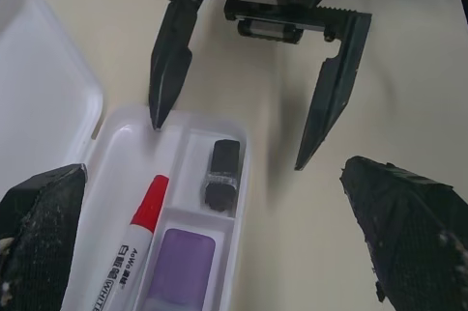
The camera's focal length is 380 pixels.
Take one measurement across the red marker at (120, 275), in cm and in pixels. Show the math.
True size ≈ 1.3 cm
Opposite edges: (109, 271), (134, 281)
Apparent size = sqrt((134 - 109)^2 + (281 - 271)^2) = 27 px
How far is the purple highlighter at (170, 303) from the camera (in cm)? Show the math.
True size ≈ 2.6 cm
Opposite edges: (146, 298), (202, 310)
Apparent size = sqrt((202 - 146)^2 + (310 - 298)^2) = 57 px
Depth = focal length * true size / apparent size = 380 * 2.6 / 57 = 17.3 cm
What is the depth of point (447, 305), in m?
0.06
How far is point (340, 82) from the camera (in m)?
0.17
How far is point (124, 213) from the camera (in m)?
0.20
